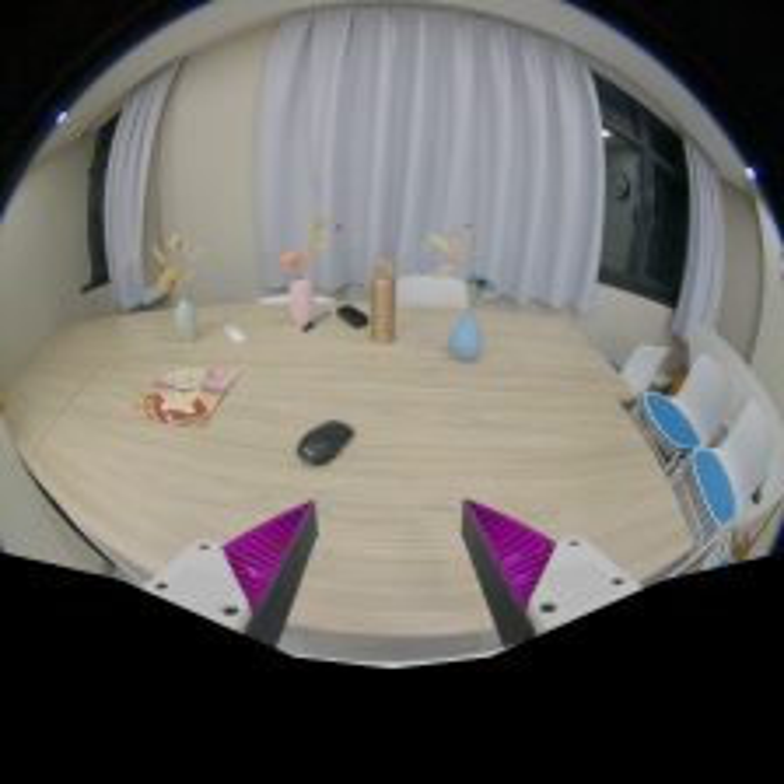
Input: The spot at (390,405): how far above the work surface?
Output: Around 0 mm
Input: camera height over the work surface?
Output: Around 388 mm
